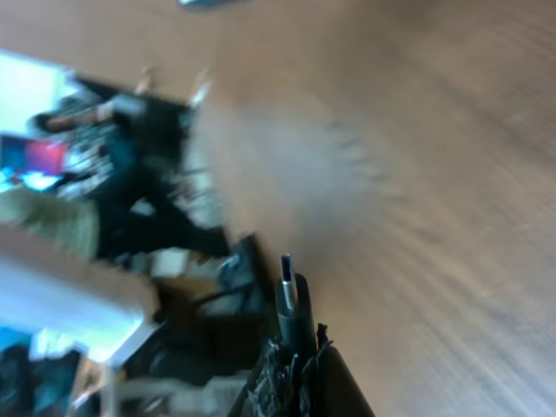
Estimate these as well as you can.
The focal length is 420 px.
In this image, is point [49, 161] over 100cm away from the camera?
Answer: Yep
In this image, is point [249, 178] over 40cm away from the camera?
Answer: Yep
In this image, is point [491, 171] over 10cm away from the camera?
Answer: Yep
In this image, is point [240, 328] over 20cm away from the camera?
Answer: Yep
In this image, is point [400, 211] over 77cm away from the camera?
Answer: Nope
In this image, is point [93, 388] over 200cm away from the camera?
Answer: Nope
